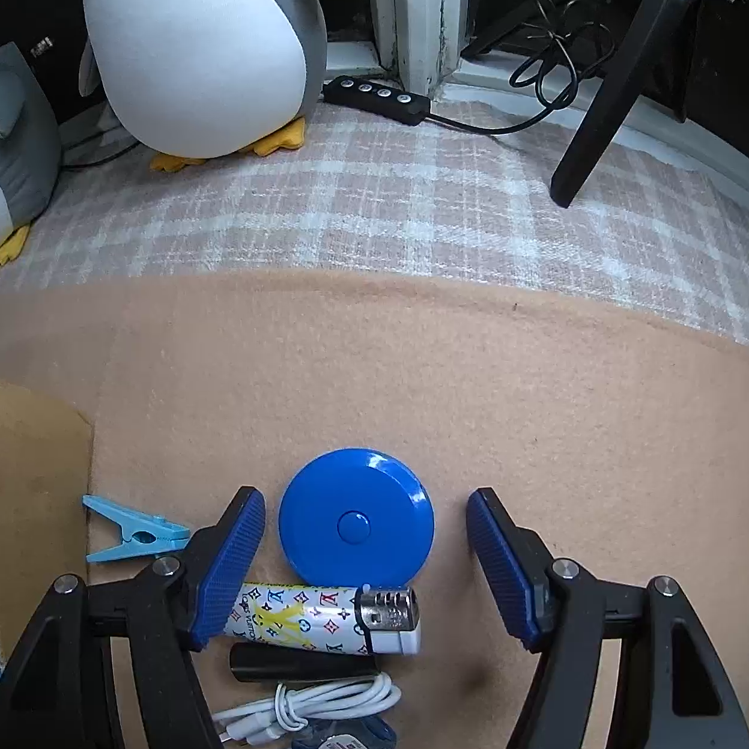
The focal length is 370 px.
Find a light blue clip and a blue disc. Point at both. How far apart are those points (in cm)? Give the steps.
Light blue clip: at (147, 534), depth ≈ 11.7 cm
Blue disc: at (354, 515), depth ≈ 11.0 cm
Offset in the image plane ≈ 8.2 cm
Depth offset = 11.7 - 11.0 = 0.7 cm
Distance = sqrt(offset in the image plane^2 + depth offset^2) = sqrt(8.2^2 + 0.7^2) = 8.2 cm
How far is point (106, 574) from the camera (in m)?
0.12
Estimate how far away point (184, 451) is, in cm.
13.3
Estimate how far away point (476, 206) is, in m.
0.15
